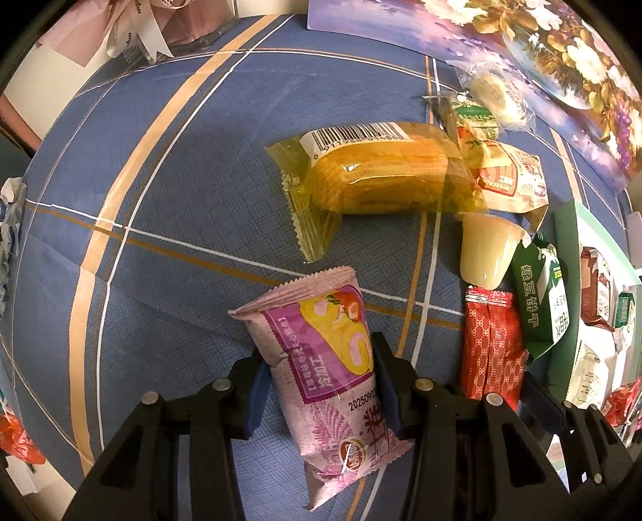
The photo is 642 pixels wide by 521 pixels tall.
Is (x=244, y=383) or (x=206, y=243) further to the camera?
(x=206, y=243)

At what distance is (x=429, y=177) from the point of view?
4.08 inches

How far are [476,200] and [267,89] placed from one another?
0.596 ft

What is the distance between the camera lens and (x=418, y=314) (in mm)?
129

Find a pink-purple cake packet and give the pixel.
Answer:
[321,360]

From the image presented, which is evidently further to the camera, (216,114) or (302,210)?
(216,114)

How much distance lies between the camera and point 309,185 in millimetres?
110

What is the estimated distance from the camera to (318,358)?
0.09m

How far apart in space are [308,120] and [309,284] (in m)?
0.12

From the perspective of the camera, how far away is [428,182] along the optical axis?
10.5 centimetres

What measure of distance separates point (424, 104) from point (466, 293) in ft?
0.53

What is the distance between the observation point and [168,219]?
0.14 m

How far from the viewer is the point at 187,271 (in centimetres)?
13.0

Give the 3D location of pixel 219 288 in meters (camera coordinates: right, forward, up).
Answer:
(-0.056, 0.129, -0.008)

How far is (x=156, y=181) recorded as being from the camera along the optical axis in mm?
142

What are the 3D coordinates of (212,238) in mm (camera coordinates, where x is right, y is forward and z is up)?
(-63, 134, 22)

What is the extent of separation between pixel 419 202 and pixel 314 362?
3.69 inches

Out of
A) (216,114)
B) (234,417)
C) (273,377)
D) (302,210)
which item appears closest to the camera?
(234,417)
